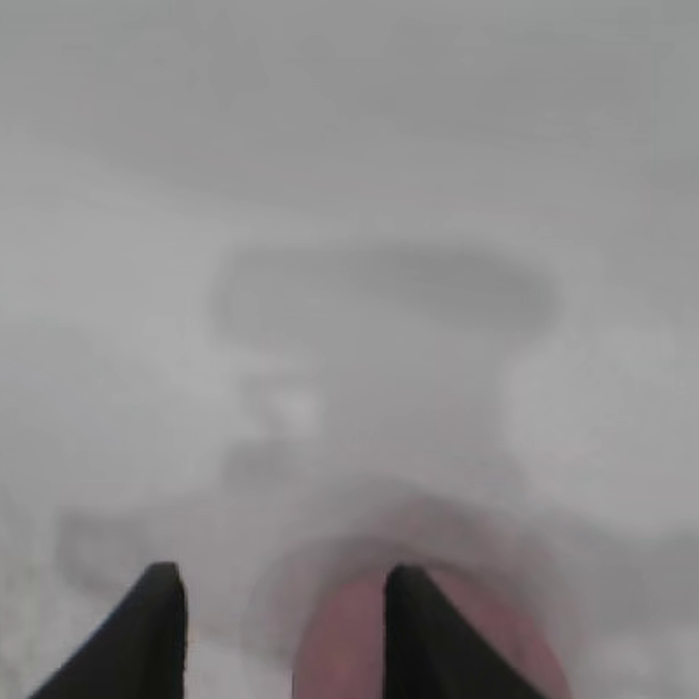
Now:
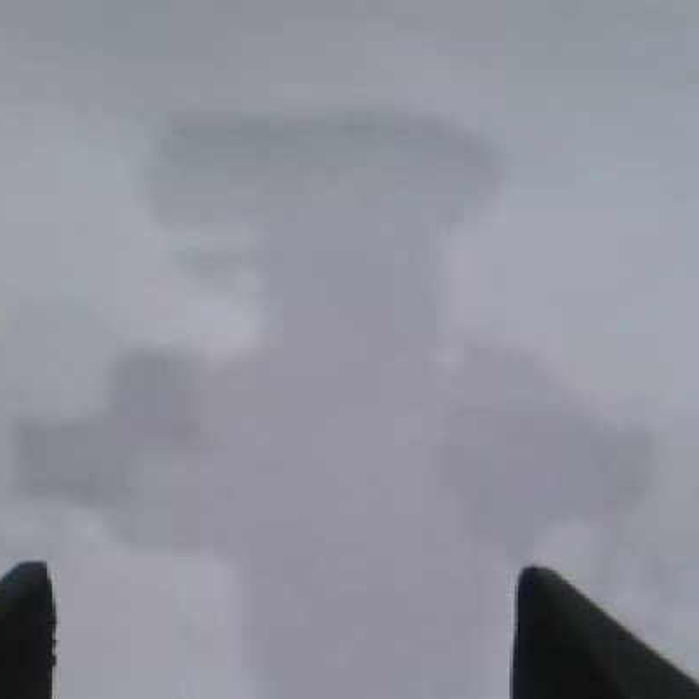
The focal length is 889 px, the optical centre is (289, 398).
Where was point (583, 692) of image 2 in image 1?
on the gripper
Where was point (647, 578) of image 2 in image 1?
out of view
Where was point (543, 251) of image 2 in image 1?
out of view
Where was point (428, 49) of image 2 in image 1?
out of view
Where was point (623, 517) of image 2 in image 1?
out of view
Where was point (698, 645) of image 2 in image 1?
out of view
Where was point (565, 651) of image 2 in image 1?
on the gripper
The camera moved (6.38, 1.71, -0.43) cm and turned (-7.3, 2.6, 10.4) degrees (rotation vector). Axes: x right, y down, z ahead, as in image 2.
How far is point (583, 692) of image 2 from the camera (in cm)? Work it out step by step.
Match in image 1: it moves with the camera, so can't triangulate
Estimated depth ≈ 9.7 cm
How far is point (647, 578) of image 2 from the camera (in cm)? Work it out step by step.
Match in image 1: out of view, so can't triangulate
Estimated depth ≈ 22.4 cm
